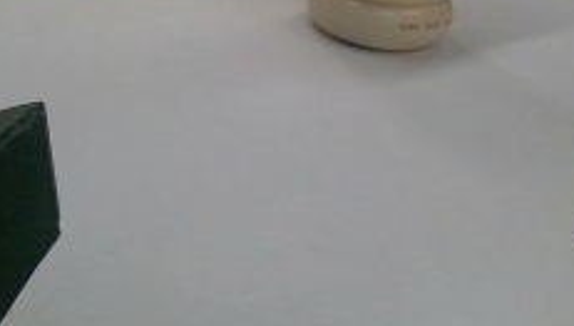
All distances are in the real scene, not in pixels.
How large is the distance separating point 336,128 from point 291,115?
25mm

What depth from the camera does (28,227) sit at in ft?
0.273

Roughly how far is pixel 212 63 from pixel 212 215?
0.134 m

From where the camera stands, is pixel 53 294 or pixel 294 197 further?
pixel 294 197

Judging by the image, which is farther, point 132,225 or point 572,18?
point 572,18

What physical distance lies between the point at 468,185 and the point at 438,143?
3.3 cm

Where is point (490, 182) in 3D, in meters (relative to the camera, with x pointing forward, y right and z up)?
(0.257, 0.095, -0.009)

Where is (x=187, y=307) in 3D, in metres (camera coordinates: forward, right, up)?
(0.182, -0.033, -0.047)

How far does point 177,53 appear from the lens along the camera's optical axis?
0.331 m

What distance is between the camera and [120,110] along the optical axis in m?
0.272

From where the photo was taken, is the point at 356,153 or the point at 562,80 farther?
the point at 562,80

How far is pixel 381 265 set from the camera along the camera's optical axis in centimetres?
20.8

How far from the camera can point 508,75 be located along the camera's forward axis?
14.03 inches

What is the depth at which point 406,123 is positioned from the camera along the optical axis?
0.293 meters

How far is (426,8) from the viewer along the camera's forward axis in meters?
0.343

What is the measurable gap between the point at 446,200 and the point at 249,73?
13.8cm

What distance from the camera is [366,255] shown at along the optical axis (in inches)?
8.30

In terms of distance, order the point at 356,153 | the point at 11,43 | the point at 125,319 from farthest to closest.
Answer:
the point at 11,43
the point at 356,153
the point at 125,319

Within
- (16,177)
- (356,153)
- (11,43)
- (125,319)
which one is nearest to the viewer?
(16,177)

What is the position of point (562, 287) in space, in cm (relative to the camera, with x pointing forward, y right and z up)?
(21.0, 10.3, -4.6)

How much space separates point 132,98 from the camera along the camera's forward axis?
0.925 feet

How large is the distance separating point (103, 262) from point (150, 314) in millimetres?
29

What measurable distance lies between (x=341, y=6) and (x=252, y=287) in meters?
0.221
